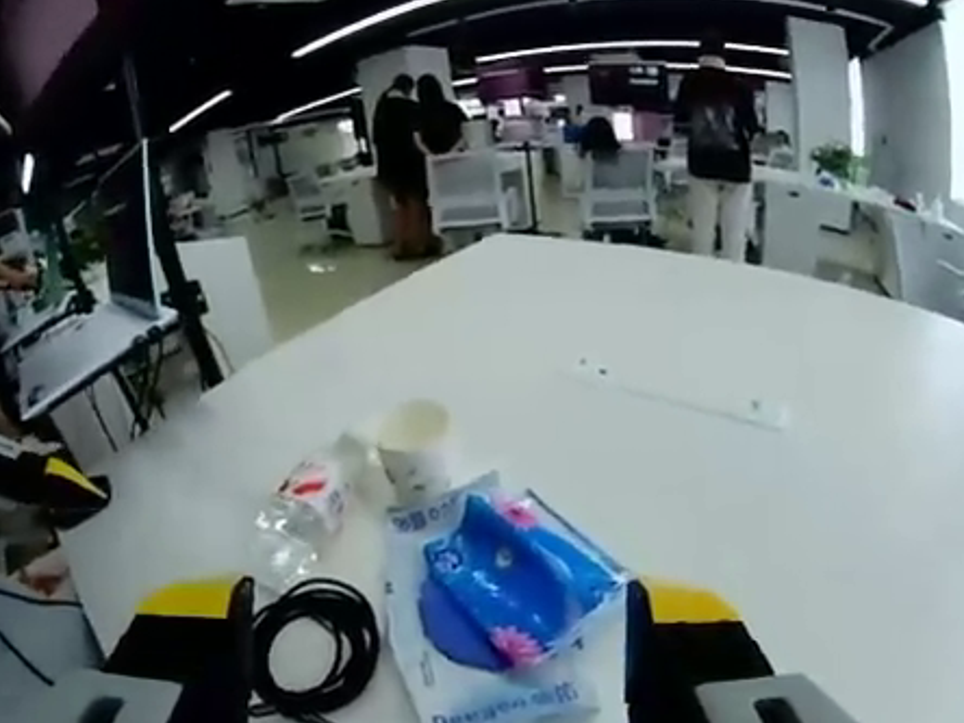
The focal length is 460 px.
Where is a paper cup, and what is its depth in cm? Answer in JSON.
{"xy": [415, 446], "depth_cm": 37.4}
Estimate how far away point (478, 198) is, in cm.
285.2
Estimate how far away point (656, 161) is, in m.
2.75
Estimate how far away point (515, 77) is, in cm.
289.7
